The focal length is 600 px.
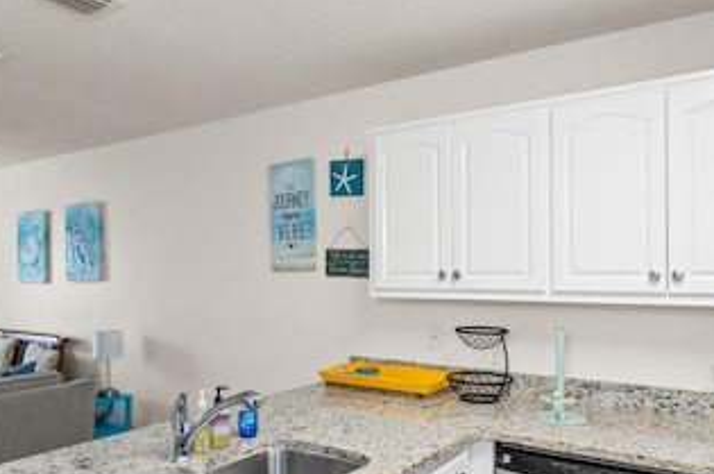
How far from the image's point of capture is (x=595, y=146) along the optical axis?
231cm

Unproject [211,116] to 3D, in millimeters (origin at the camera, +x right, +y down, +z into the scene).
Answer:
(-928, -755, 3777)

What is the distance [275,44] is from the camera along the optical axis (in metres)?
2.58

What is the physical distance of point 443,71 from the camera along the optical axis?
3.03 m

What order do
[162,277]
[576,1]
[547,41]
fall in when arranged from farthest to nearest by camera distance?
[162,277], [547,41], [576,1]

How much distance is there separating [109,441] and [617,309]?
202cm

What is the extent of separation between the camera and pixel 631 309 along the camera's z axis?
8.29 feet

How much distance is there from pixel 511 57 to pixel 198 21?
1.41m

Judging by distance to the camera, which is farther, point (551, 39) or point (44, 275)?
point (44, 275)

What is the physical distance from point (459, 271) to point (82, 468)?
5.29 feet

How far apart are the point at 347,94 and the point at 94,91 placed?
4.48 feet

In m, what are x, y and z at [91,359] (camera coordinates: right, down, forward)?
(-2.09, 0.96, 4.56)

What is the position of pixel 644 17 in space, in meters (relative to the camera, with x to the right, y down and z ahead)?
(1.09, -0.84, 2.45)

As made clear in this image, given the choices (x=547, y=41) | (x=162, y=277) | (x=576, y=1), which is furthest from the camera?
(x=162, y=277)

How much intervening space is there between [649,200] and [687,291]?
336 mm

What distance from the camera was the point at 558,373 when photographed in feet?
7.80

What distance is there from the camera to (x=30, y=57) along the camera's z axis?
2.64 m

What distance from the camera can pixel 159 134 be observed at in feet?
13.8

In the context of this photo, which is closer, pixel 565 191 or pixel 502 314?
pixel 565 191

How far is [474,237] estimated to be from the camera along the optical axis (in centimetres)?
256

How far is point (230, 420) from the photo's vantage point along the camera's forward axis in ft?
7.04

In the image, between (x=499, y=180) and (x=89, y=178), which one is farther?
(x=89, y=178)

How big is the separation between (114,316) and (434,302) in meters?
2.67
